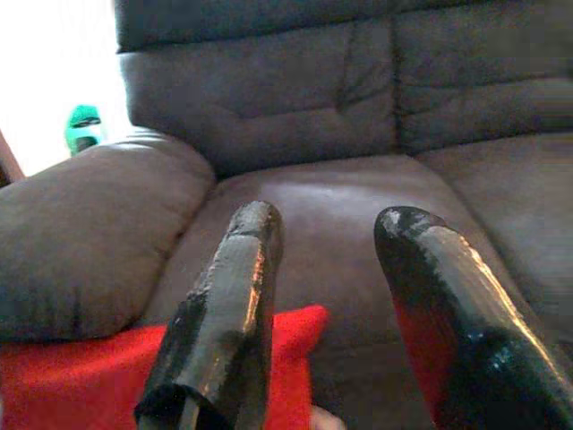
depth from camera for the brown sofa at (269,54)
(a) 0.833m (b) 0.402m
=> (a) 0.833m
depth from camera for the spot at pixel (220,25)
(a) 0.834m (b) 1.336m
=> (a) 0.834m
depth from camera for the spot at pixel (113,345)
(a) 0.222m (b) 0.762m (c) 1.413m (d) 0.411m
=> (d) 0.411m
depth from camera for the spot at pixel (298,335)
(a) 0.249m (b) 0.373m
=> (b) 0.373m
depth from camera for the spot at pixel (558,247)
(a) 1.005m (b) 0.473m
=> (b) 0.473m
